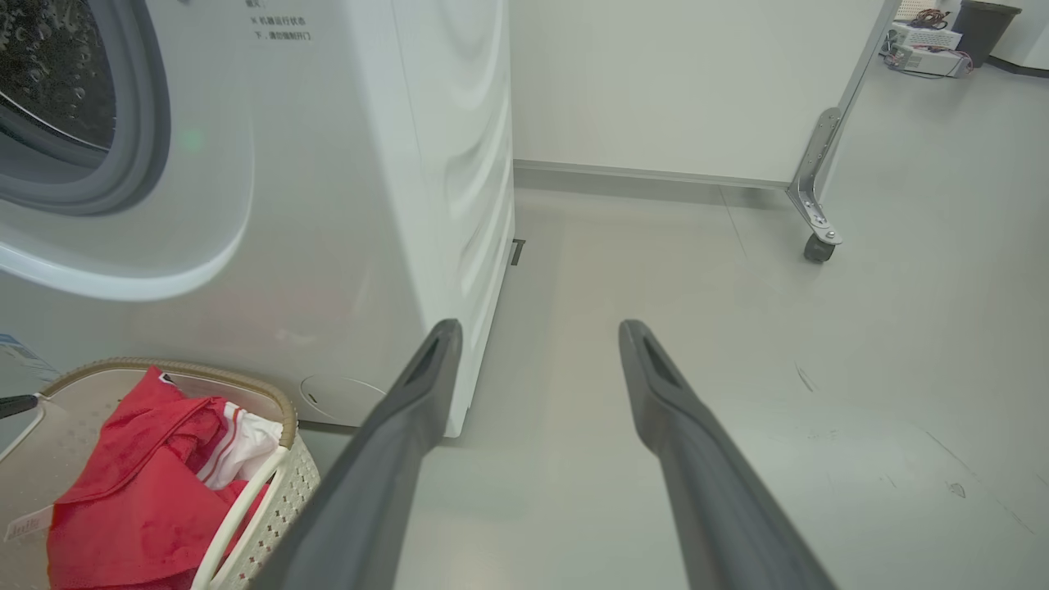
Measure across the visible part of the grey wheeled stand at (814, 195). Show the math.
Actual size ≈ 24.3 cm
Edge pixels: (814, 130), (814, 261)
Size in pixels = 261 - 130 = 131 px
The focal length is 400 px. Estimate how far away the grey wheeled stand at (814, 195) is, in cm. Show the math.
Distance from the camera = focal length × actual size / size in pixels = 400 × 24.3 / 131 = 74.2 cm
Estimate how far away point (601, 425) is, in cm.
49.5
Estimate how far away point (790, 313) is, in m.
0.643
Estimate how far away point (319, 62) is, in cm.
19.0
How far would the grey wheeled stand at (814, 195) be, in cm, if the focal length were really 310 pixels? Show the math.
Distance from the camera = focal length × actual size / size in pixels = 310 × 24.3 / 131 = 57.5 cm
